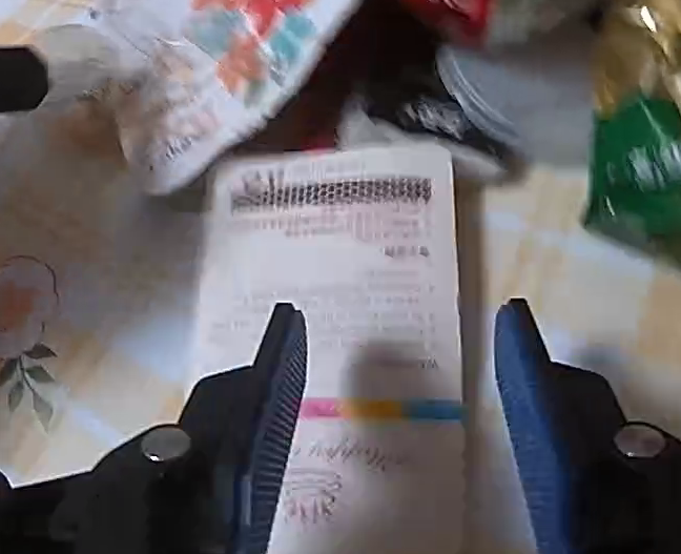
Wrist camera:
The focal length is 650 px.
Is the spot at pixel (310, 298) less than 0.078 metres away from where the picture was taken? no
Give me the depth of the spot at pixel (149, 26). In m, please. The z-distance from the camera to the spot at pixel (149, 26) is 0.219 metres.
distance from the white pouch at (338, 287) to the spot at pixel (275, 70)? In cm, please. distance from the white pouch at (338, 287) to the spot at pixel (275, 70) is roughly 6.3 centimetres
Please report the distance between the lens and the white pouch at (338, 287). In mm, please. Relative to the camera, the white pouch at (338, 287) sits at a depth of 172 millimetres.
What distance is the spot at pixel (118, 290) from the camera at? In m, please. The spot at pixel (118, 290) appears at a camera distance of 0.191 metres.
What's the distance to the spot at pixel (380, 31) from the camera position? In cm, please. From the lens, the spot at pixel (380, 31) is about 19.4 centimetres away.
